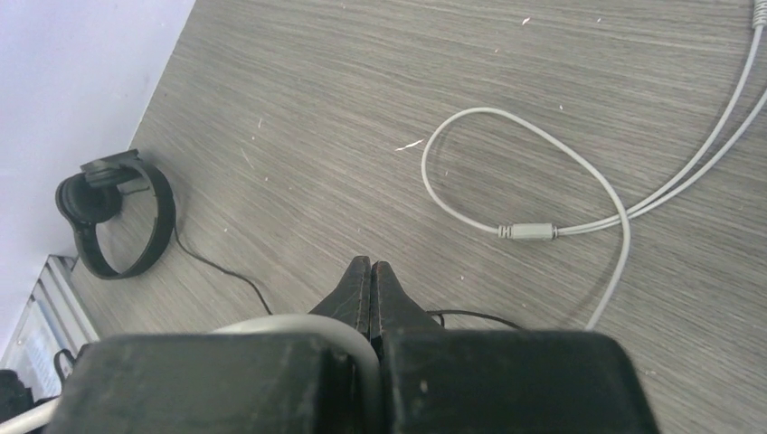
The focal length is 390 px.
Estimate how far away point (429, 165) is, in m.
0.30
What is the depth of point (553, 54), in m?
0.27
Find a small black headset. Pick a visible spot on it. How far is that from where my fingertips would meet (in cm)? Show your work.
Where the fingertips would meet: at (370, 269), depth: about 14.9 cm
Small black headset: at (89, 196), depth: about 49.4 cm
Ahead = object depth - fingertip depth = 49.4 - 14.9 = 34.5 cm
Right of the fingertips: about -36.6 cm
Down from the fingertips: about -5.0 cm
Total distance = sqrt(ahead^2 + right^2 + down^2) = sqrt(34.5^2 + (-36.6)^2 + (-5.0)^2) = 50.5 cm
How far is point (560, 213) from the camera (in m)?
0.25
